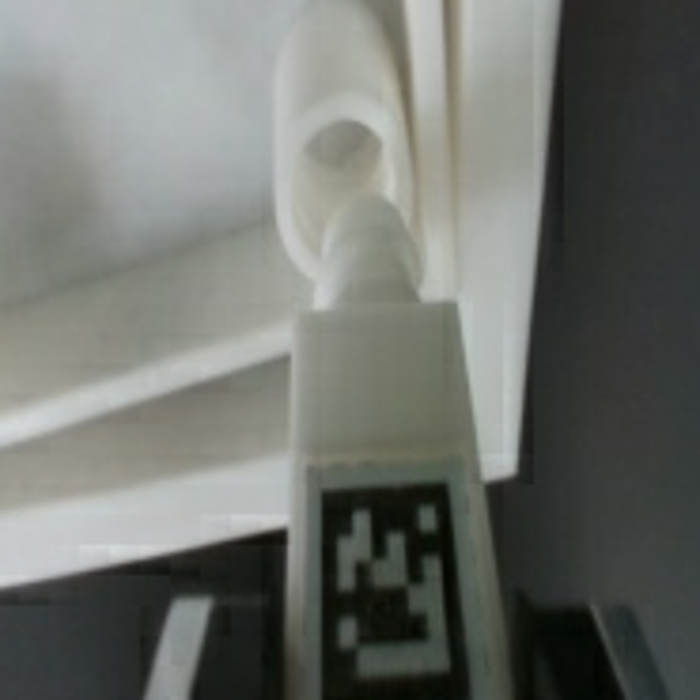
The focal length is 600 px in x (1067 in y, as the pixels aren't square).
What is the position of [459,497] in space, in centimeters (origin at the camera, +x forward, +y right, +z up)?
(8.0, 1.5, -1.1)

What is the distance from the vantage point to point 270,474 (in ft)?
0.594

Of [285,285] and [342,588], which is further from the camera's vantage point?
[285,285]

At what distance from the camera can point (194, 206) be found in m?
0.174

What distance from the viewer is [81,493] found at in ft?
0.593

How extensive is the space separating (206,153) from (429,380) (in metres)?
0.101

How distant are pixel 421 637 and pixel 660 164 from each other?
149 millimetres

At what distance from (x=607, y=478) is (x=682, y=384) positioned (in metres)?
0.037

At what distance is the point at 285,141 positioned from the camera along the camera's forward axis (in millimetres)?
138

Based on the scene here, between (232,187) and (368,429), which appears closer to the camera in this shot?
(368,429)

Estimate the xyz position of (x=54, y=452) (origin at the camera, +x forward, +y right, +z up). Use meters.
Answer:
(0.182, -0.089, -0.017)

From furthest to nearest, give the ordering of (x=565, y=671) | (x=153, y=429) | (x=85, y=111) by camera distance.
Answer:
(x=153, y=429) > (x=85, y=111) > (x=565, y=671)

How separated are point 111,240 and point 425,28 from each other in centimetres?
10.1

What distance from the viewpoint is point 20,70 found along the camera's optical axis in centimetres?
15.3

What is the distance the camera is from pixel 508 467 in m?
0.188

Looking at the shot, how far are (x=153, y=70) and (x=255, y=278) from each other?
0.040 meters

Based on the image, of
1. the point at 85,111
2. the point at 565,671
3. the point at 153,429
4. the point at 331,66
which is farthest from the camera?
the point at 153,429

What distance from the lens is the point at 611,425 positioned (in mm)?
233

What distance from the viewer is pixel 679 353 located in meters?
0.220

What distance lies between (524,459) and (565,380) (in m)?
0.028

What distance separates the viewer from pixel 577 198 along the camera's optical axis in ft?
0.609

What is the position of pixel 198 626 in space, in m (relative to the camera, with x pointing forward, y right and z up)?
(0.075, -0.019, -0.019)

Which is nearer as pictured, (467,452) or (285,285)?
(467,452)
